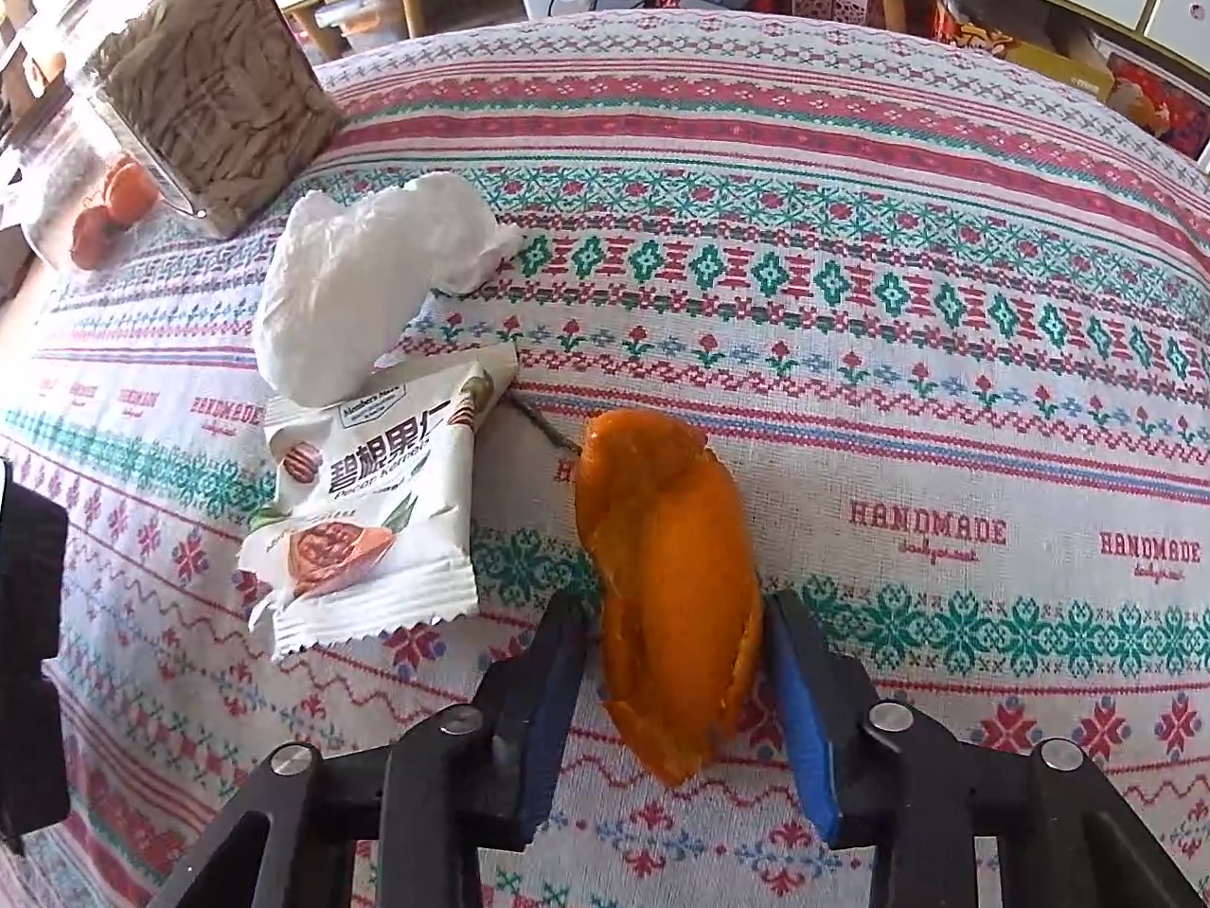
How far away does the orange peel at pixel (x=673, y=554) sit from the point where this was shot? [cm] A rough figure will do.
~11 centimetres
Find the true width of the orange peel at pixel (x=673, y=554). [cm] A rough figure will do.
~3 centimetres
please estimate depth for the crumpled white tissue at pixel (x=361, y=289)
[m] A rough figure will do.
~0.13 metres
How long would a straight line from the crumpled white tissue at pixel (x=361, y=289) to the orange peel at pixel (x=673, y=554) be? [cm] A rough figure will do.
~10 centimetres
